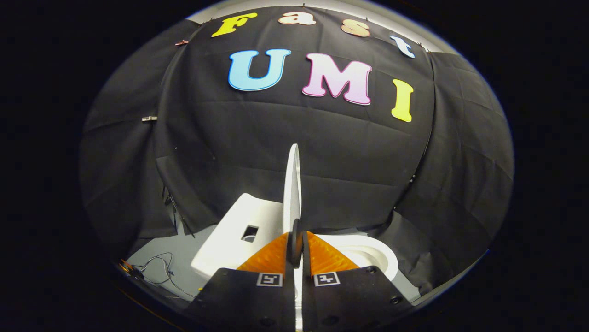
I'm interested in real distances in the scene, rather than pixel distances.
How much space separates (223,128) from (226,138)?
68mm

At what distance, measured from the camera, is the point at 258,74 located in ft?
2.02

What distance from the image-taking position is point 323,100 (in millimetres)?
694

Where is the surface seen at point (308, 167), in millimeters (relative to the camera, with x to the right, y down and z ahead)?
(56, -3, 858)

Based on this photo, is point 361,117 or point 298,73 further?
point 361,117

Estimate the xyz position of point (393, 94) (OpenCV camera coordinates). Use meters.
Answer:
(0.584, -0.516, 0.656)

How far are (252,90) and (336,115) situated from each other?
0.48 metres

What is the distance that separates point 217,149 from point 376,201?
1169 millimetres

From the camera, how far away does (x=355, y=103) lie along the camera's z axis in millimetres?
696

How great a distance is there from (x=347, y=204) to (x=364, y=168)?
32.3 cm

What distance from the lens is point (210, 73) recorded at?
22.49 inches

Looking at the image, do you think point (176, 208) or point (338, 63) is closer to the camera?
point (338, 63)

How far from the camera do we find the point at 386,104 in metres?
0.69

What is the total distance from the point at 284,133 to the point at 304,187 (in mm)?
394

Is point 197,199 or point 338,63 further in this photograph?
point 197,199

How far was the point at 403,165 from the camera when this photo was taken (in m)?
0.86

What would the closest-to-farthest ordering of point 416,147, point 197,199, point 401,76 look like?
point 401,76, point 416,147, point 197,199

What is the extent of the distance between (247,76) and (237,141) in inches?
16.92

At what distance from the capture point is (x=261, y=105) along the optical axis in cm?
69.7

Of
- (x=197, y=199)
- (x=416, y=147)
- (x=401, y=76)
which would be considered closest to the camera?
(x=401, y=76)

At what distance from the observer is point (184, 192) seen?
0.89 m

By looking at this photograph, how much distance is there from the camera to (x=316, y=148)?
80.7 centimetres

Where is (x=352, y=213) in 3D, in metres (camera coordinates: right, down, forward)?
(0.409, 0.396, 1.023)
